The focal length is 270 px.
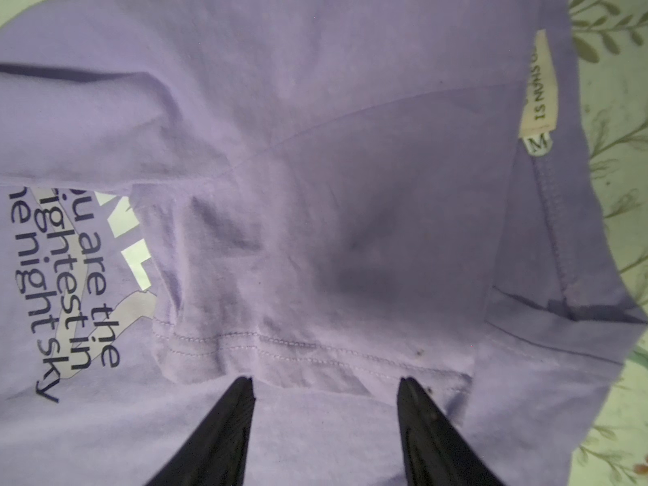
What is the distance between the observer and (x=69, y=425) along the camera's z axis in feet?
0.558

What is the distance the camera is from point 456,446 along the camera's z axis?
64 millimetres

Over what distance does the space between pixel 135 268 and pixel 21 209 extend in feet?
0.256

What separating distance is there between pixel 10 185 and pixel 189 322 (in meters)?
0.130

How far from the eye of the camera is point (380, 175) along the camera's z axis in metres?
0.127

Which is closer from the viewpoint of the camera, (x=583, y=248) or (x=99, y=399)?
(x=583, y=248)

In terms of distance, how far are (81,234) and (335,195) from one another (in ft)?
0.473

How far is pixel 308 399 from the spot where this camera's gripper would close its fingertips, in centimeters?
5.8

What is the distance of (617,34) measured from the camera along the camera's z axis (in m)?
0.107

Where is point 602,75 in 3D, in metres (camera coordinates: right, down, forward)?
(0.115, -0.065, 0.109)

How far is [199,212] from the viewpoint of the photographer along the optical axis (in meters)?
0.141

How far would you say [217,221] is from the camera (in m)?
0.140

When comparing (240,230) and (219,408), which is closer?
(219,408)

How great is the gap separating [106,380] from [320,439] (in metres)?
0.128

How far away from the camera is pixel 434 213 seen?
4.93 inches

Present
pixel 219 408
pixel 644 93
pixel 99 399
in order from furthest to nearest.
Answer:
pixel 99 399 > pixel 644 93 > pixel 219 408

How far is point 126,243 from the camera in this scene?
0.151 m

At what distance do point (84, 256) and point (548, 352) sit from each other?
24.4 centimetres

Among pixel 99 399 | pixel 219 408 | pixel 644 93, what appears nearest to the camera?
pixel 219 408

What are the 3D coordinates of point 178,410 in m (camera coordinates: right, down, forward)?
(-0.083, 0.089, 0.158)

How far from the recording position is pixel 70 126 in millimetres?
147

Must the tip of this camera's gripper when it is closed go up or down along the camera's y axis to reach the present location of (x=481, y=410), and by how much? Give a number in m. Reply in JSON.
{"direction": "down", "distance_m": 0.027}

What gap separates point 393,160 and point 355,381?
0.104 metres

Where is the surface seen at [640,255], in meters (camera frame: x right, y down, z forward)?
(0.135, 0.005, 0.114)

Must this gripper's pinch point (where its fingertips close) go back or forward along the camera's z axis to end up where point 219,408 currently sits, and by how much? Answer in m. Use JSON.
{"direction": "back", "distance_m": 0.017}

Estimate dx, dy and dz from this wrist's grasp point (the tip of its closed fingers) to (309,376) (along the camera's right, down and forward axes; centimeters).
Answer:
(-0.8, 1.6, 4.8)
